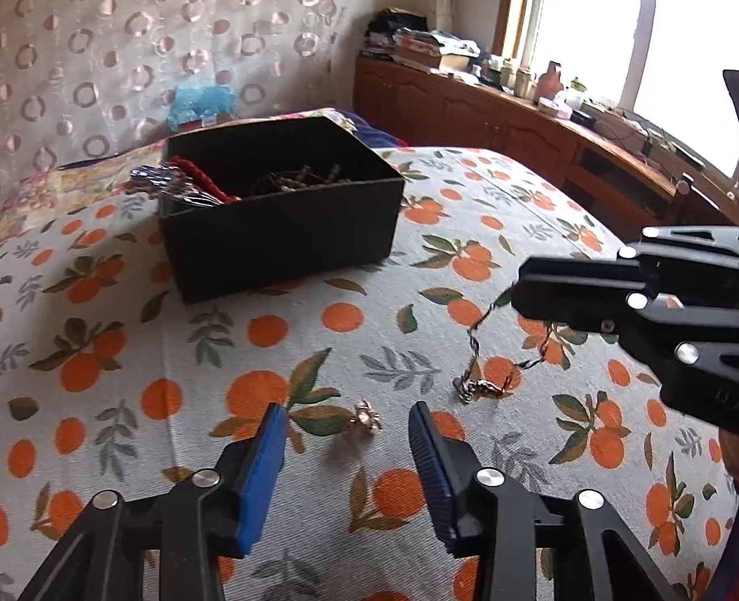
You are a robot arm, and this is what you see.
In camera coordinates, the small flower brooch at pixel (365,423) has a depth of 13.8 cm.
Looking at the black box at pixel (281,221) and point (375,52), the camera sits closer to the black box at pixel (281,221).
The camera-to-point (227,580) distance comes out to 8.5 cm.
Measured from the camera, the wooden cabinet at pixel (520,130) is 121.1 cm away.
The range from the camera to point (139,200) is 24.4 cm.
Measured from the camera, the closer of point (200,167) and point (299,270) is point (299,270).
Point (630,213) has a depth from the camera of 94.2 cm.
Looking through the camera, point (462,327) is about 18.7 cm away.
